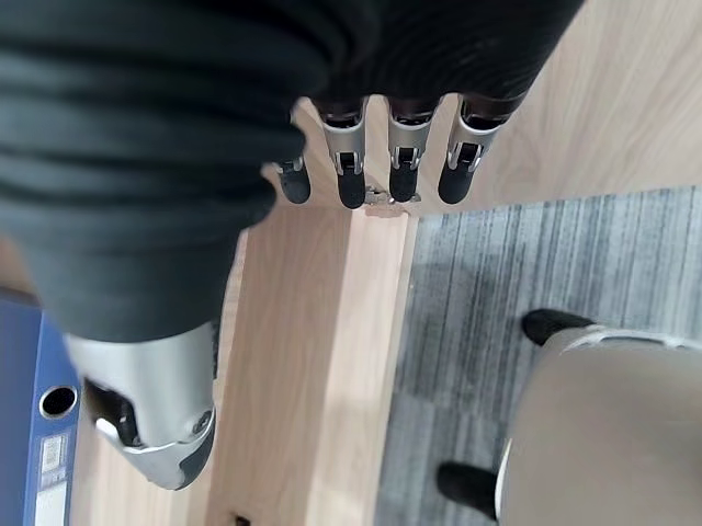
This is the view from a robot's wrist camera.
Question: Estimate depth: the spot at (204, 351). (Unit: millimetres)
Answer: 61

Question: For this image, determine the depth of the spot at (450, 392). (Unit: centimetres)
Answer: 60.5

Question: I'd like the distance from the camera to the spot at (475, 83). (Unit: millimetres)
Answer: 78

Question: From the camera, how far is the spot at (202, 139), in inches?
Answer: 1.8

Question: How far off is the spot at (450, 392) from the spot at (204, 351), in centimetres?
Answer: 61.7

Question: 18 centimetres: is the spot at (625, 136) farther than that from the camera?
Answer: yep

